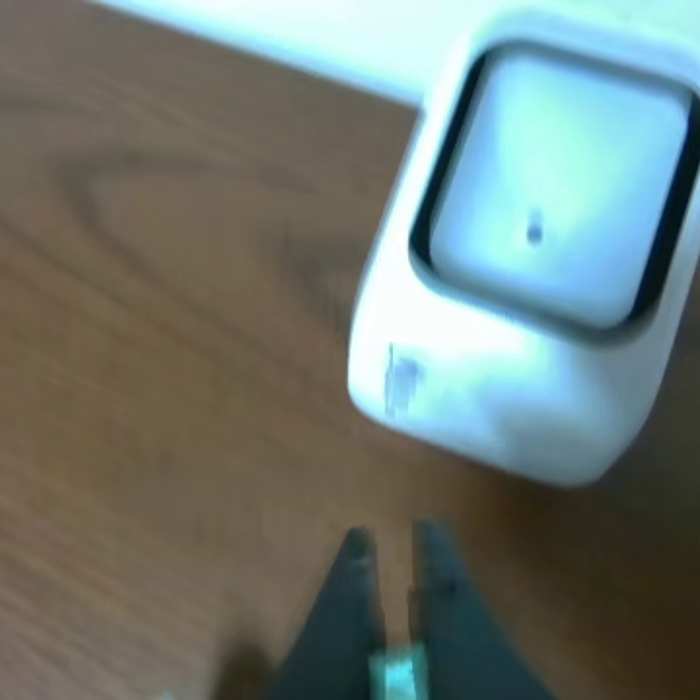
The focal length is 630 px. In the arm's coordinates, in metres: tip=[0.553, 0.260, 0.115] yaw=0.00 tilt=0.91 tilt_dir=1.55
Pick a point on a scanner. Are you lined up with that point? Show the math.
Scanner: pixel (547, 255)
Spot straight below the gripper: (363, 630)
Offset right in the image ≈ 0.048 m
Offset up in the image ≈ 0.090 m
Image right, in the arm's axes = (cos(yaw), sin(yaw)) = (cos(0.00), sin(0.00)) = (1.000, 0.000)
Image up, in the arm's axes = (-sin(yaw), cos(yaw)) = (0.000, 1.000)
Move = offset right × image right + offset up × image up = 0.048 × (1.000, 0.000) + 0.090 × (0.000, 1.000) = (0.048, 0.090) m
Goal = tip + move = (0.553, 0.260) + (0.048, 0.090) = (0.601, 0.350) m
Length of the move = √(0.048² + 0.090²) = 0.102 m
Lined up (within 0.02 m)? 0.102 ≥ 0.02, so no
